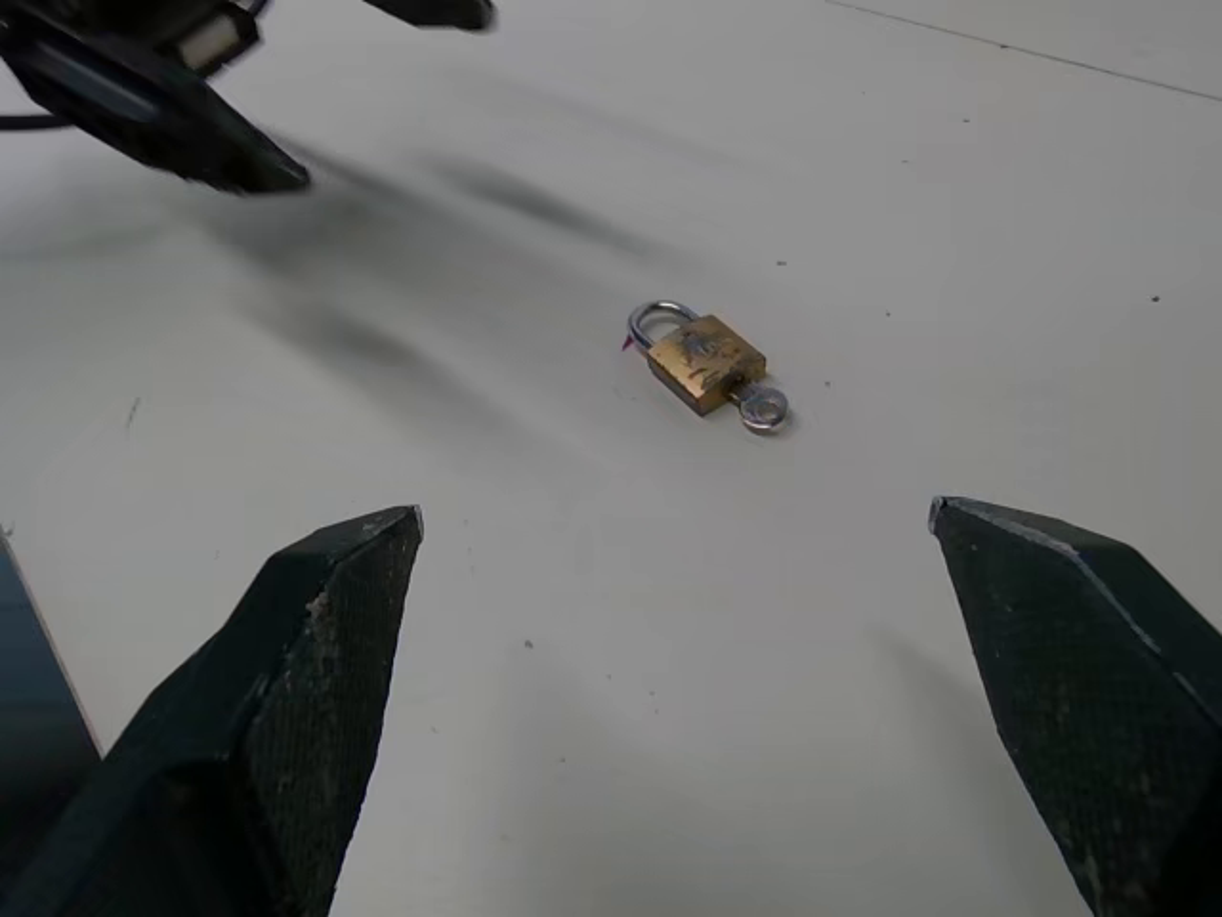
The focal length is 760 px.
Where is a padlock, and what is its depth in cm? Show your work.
Position in the image: (701, 362)
Opposite edges: (682, 399), (734, 333)
Span in pixels = sqrt((734 - 682)^2 + (399 - 333)^2) = 84 px
Real span: about 2.2 cm
Depth = focal length * real span / span in pixels = 760 * 2.2 / 84 = 19.9 cm
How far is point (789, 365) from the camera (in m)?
0.19
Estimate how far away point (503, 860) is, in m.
0.10
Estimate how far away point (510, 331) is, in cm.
21.4
